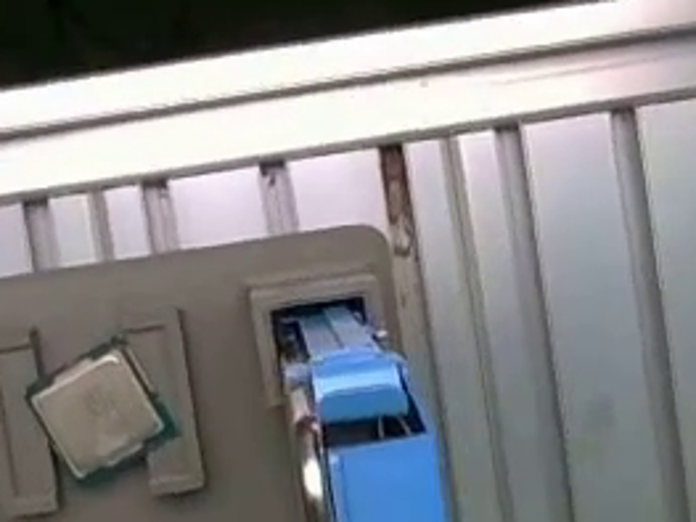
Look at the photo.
Let's figure out how wide the processor chip at column 99, row 409 is. In cm, please. A rough figure will do.
4
From this vantage point, how far off is the processor chip at column 99, row 409? In cm, please. A rough figure will do.
33
